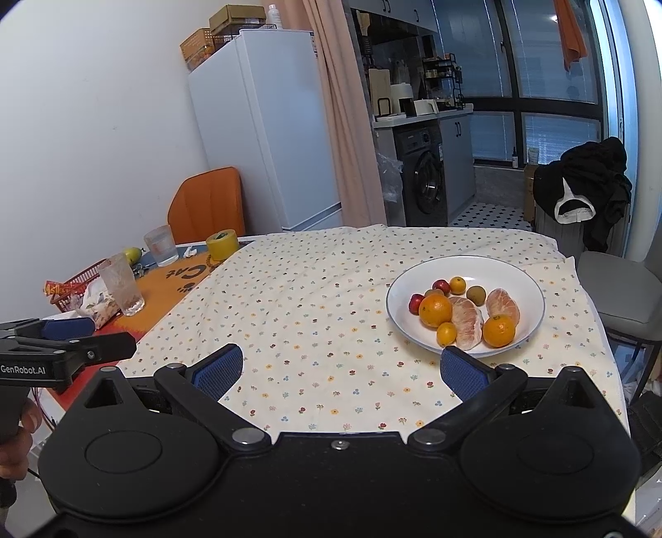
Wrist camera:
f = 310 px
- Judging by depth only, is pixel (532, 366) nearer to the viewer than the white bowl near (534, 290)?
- Yes
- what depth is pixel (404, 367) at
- 33.5 centimetres
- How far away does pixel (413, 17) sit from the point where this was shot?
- 172.9 centimetres
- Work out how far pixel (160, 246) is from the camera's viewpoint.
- 75.6 centimetres
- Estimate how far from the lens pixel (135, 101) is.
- 104.1 centimetres
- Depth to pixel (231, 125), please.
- 114.1 centimetres
